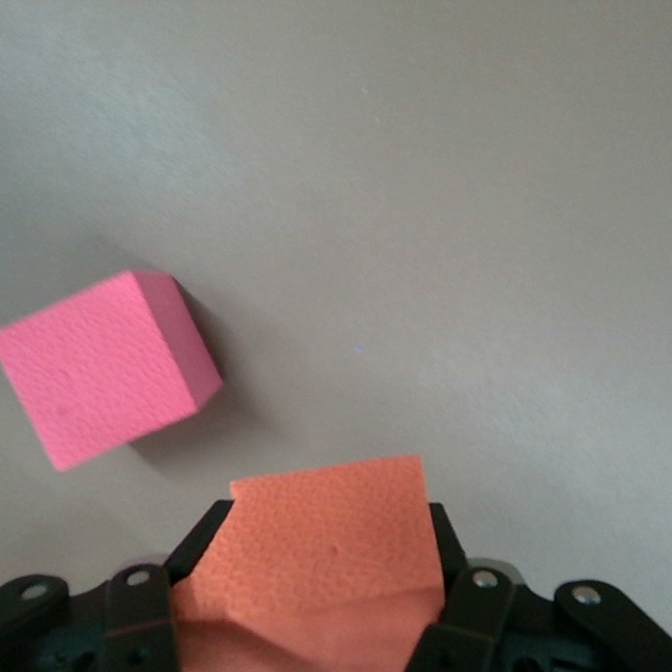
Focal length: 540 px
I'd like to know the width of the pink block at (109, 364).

Roughly 0.078 m

